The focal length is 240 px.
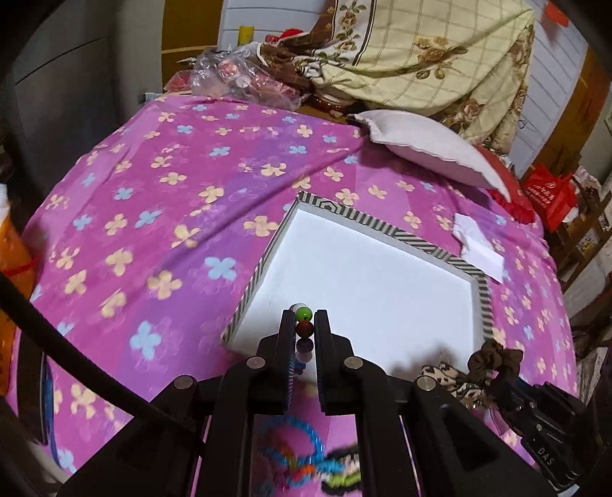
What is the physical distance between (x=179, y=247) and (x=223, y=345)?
0.130 m

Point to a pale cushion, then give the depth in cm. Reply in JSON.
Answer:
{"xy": [428, 145], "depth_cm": 40.6}

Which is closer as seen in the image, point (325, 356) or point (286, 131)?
point (325, 356)

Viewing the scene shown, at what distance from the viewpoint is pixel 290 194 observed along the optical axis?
0.364 m

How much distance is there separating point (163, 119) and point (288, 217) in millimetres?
432

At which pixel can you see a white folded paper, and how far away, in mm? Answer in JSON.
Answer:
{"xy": [478, 249], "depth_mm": 372}

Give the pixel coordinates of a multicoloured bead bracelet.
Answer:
[304, 321]

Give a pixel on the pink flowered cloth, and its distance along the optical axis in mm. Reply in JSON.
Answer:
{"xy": [153, 214], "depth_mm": 291}

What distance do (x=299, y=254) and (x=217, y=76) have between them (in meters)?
0.655

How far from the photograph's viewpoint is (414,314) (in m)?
0.285

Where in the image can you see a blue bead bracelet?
(295, 447)

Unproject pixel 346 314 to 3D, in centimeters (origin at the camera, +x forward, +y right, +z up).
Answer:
(26.7, 4.7, -6.8)

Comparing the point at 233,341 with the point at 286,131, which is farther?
the point at 286,131

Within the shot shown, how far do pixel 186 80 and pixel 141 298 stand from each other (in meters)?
0.800

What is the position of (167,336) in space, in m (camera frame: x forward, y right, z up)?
(0.210, -0.148, -0.086)

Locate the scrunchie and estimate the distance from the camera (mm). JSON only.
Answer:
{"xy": [493, 363], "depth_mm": 148}

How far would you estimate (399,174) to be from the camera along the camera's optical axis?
0.485 meters

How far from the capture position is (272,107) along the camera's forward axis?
623 mm

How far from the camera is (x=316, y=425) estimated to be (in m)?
0.192

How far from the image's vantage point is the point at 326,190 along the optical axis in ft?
1.278

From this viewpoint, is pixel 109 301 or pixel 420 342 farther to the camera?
pixel 420 342

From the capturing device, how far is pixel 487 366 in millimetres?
150

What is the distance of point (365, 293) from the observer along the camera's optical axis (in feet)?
0.949
